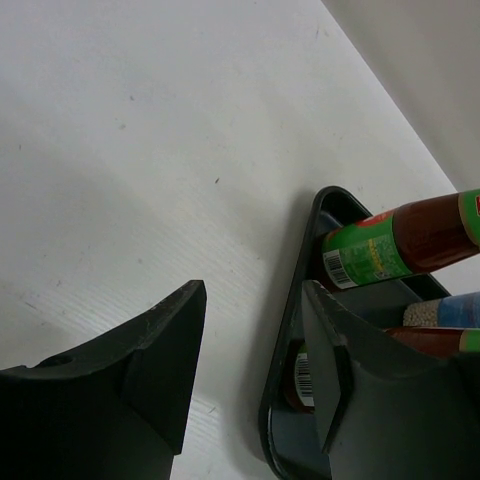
Q: What's the approach-axis offset to the sauce bottle at (432, 225) from the fingertips? Answer in a sentence.
A: Along the gripper's pointing direction, the sauce bottle at (432, 225) lies ahead of the fingertips by 9.1 cm.
Q: Should the TCP slide left or right to align with the sauce bottle at (432, 225)? Answer in a sentence.
A: To line up with the sauce bottle at (432, 225), the gripper must shift right.
